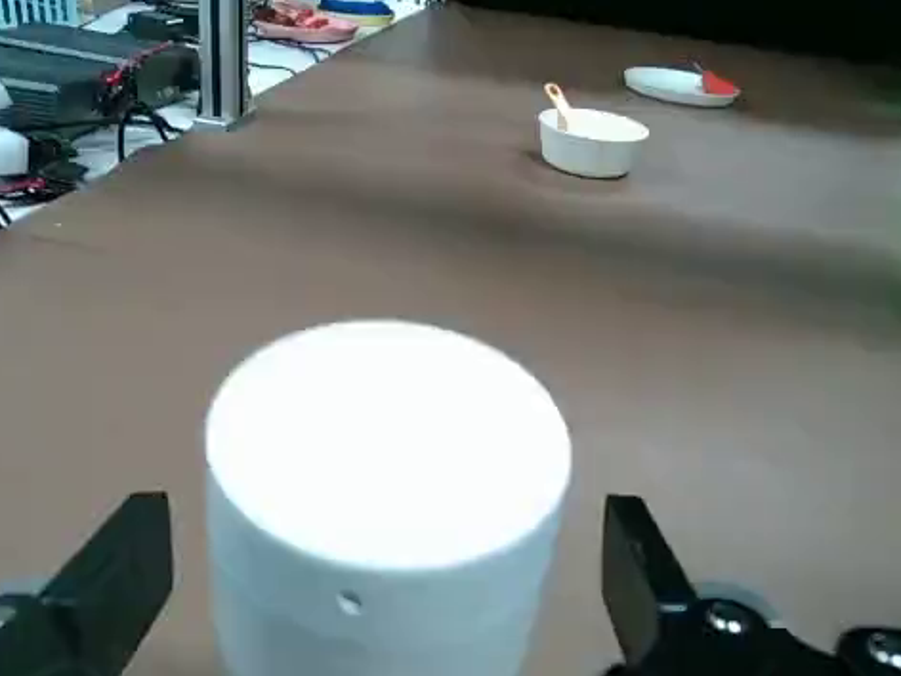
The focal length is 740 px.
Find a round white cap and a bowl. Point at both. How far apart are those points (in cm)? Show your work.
Round white cap: pixel (378, 443), depth ≈ 11.3 cm
Bowl: pixel (600, 147), depth ≈ 76.3 cm
Gap across the image ≈ 23.4 cm
Depth gap = 76.3 - 11.3 = 65.0 cm
Distance = √(gap across the image² + depth gap²) = √(23.4² + 65.0²) = 69.1 cm
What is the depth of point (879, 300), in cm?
58.4
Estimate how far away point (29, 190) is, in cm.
61.8
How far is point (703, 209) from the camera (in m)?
0.733
